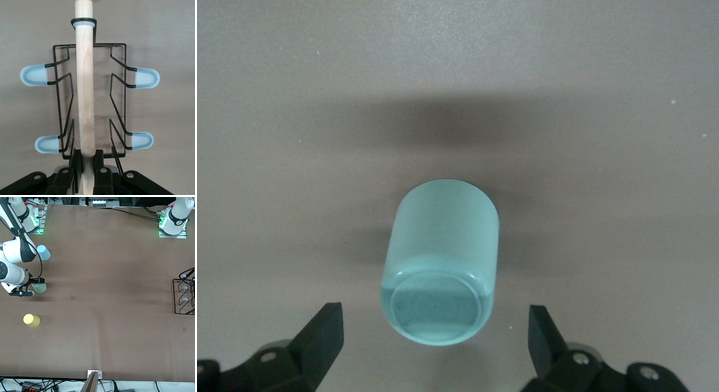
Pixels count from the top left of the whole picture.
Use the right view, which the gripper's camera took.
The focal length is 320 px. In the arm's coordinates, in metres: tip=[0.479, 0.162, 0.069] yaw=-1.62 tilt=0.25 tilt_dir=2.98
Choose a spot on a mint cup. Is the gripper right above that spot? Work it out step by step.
Mint cup: pixel (442, 265)
Spot straight below the gripper: (439, 312)
Error right in the picture ≈ 0.003 m
Error up in the picture ≈ 0.033 m
Picture right, in the arm's axes = (cos(yaw), sin(yaw)) = (cos(-1.62), sin(-1.62)) = (-0.049, -0.999)
Picture up, in the arm's axes = (-sin(yaw), cos(yaw)) = (0.999, -0.049)
Move = error right × picture right + error up × picture up = 0.003 × (-0.049, -0.999) + 0.033 × (0.999, -0.049) = (0.033, -0.005) m
New position = tip + move = (0.479, 0.162) + (0.033, -0.005) = (0.512, 0.157) m
Length of the move = √(0.033² + (-0.005)²) = 0.033 m
Lined up (within 0.02 m)? 0.033 ≥ 0.02, so no
